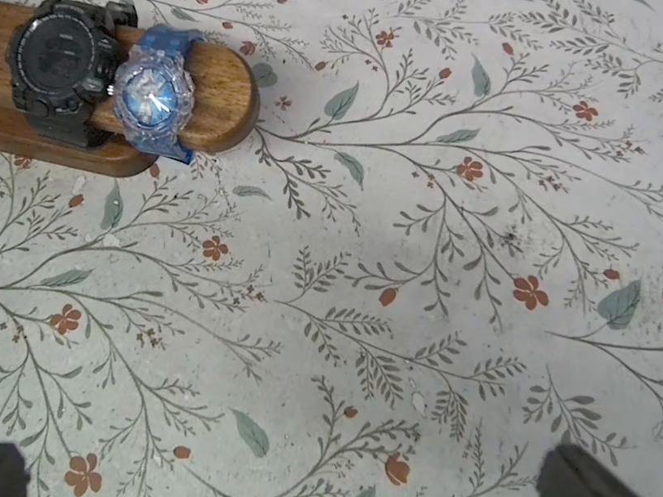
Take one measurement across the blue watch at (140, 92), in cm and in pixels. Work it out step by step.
Actual size ≈ 3.8 cm
Edge pixels: (110, 91), (193, 95)
Size in the image = √((193 - 110)² + (95 - 91)²) = 83 px
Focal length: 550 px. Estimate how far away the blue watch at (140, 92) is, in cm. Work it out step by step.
Depth = focal length · actual size / size in the image = 550 · 3.8 / 83 = 25.2 cm
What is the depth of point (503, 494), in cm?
26.6
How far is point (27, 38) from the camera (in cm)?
26.6
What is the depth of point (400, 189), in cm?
33.7
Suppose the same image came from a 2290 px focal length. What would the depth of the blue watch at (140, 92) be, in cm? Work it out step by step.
Depth = focal length · actual size / size in the image = 2290 · 3.8 / 83 = 104.8 cm
